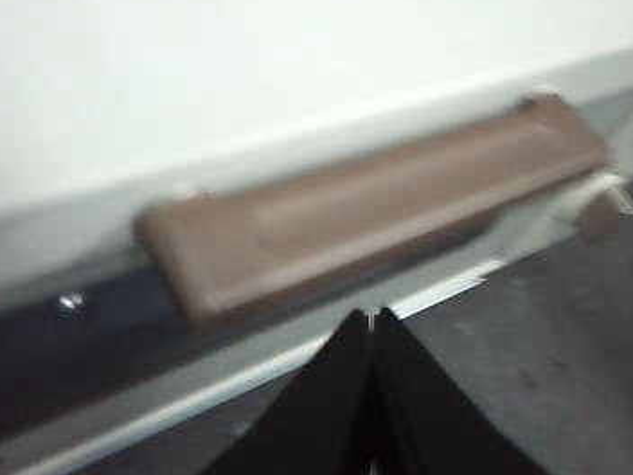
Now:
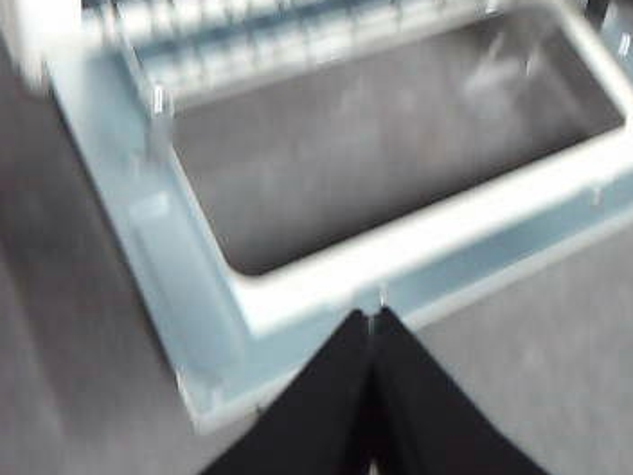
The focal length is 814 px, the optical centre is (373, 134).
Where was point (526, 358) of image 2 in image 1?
out of view
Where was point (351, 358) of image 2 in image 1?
on the gripper
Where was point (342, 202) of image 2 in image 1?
out of view
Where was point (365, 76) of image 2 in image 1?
hidden
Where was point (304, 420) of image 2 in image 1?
on the gripper
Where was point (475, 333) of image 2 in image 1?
out of view
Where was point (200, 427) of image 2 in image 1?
out of view
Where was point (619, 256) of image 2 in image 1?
out of view
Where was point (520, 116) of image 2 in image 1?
out of view
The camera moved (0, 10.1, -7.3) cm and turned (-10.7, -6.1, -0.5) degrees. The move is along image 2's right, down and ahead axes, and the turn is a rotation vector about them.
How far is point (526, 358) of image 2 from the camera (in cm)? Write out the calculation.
Same point in image 1: out of view, so can't triangulate
Depth ≈ 38.8 cm
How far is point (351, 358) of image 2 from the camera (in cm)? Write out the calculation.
Same point in image 1: it moves with the camera, so can't triangulate
Depth ≈ 10.2 cm
